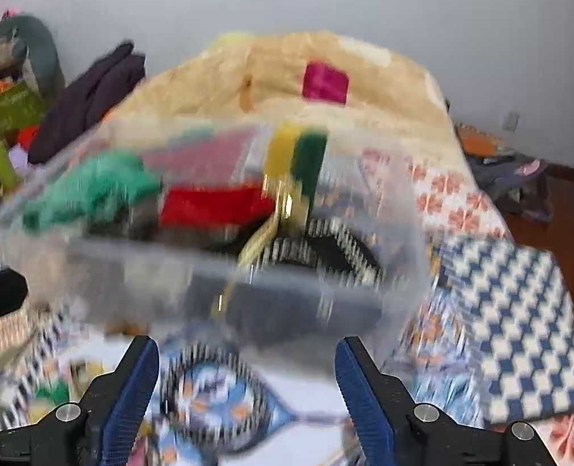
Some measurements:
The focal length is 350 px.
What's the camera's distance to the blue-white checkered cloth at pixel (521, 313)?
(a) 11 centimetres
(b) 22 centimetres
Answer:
(b) 22 centimetres
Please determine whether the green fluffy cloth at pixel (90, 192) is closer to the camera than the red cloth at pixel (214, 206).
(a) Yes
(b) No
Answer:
(a) Yes
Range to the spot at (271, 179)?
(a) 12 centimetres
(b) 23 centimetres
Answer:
(b) 23 centimetres
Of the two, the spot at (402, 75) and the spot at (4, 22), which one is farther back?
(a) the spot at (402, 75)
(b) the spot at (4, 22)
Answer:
(b) the spot at (4, 22)
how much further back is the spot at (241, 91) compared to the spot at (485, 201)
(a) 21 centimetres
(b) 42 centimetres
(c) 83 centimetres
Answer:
(a) 21 centimetres
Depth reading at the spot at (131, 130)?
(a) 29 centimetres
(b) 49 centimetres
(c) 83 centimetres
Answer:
(a) 29 centimetres
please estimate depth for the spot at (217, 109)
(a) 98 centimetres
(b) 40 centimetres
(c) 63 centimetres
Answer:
(c) 63 centimetres
